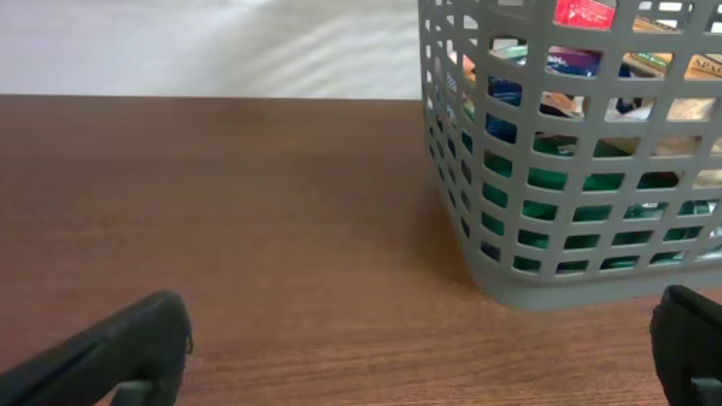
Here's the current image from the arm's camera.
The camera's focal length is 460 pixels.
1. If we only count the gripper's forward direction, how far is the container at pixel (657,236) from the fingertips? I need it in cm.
about 16.6 cm
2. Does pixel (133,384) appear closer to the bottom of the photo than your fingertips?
yes
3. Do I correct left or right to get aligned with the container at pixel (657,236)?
right
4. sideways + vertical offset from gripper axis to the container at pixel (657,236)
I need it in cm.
right: 14.3 cm; down: 10.3 cm
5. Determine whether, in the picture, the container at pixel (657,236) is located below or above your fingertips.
above
